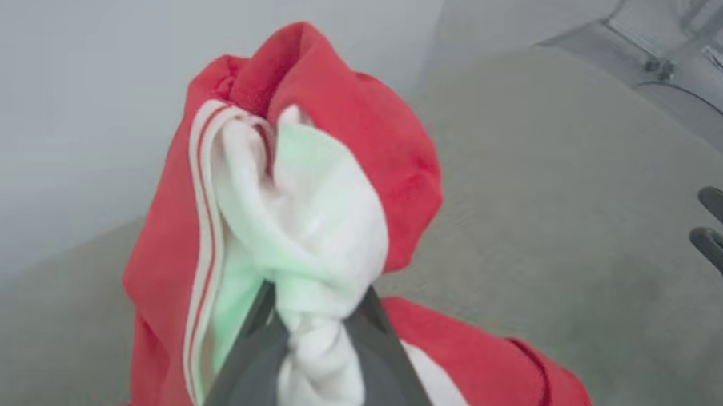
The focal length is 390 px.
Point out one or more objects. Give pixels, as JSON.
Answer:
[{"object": "garment", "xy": [324, 196]}]

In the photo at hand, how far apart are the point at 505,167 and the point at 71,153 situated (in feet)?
1.470

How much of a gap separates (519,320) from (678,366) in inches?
5.96

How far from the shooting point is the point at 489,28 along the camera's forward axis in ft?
2.059

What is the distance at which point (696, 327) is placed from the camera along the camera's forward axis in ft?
1.231

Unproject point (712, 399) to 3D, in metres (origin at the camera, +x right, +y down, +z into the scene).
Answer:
(0.299, 0.167, 0.342)

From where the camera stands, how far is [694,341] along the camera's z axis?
366mm

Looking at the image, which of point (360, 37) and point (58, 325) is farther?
point (360, 37)

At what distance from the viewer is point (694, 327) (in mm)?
375

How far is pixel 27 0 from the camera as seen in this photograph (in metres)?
0.249

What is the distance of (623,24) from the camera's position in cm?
100.6

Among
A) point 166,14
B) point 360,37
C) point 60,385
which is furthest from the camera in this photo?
point 360,37

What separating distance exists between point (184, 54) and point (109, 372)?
282 mm

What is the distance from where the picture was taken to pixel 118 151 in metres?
0.392

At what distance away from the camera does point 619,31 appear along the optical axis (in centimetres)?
102.8

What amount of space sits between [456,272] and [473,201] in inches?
3.38

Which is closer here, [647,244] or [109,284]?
[109,284]

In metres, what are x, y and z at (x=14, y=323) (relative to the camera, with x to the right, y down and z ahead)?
(-0.254, 0.089, 0.255)
